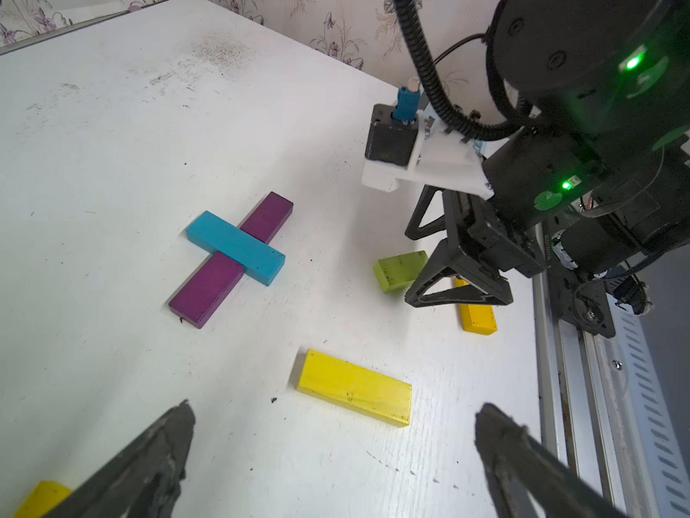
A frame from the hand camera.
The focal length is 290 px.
Query: distance from the spot at <92, 290> to the spot at <570, 61>? In cm, please. Digits only.
Result: 33.3
Query: If you stretched a string from the spot at <61, 397> straight to the spot at <672, 292>, how long would it be? In cm, please. Digits only.
Result: 68.5
Query: Please estimate how far the spot at <72, 57> lies from the spot at <337, 167>. In cm, please. Digits only.
Result: 38.3
Query: Which is more close to camera, the spot at <72, 57> or the spot at <61, 397>?
Result: spot at <61, 397>
Query: What's the z-distance of the spot at <570, 61> from the camera? In cm, please. Digits only.
Result: 12.6
Query: What's the distance to the spot at <92, 290> from the camera position? In cm, please. Digits only.
Result: 22.6
